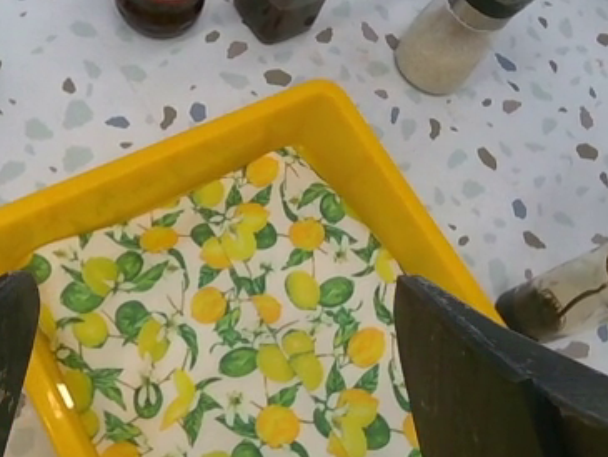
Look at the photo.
Query: checking depth order, pixel <52, 379> or the lemon-cloth tray @ <209, 160> nearer the camera?
Result: pixel <52, 379>
Query: In three-dimensional space, how far apart are the lemon-cloth tray @ <209, 160> and pixel <598, 442>?
Result: approx. 35.0 cm
Query: Estimate the depth separation of pixel <200, 274> relative to pixel <598, 442>.
Result: approx. 31.7 cm
Query: How far into the scene is pixel <425, 382>, counting from the camera?
Result: approx. 12.8 cm
Query: From where this photo was taken, how far away is pixel <522, 95>?
Result: approx. 55.5 cm
Query: Guess how far pixel <448, 426> is from the lens.
Result: approx. 11.5 cm
Query: Please report the distance between the lens and pixel <217, 70>.
Result: approx. 47.0 cm
Query: how far is pixel <425, 382> from pixel <52, 379> in real life
Result: approx. 23.4 cm
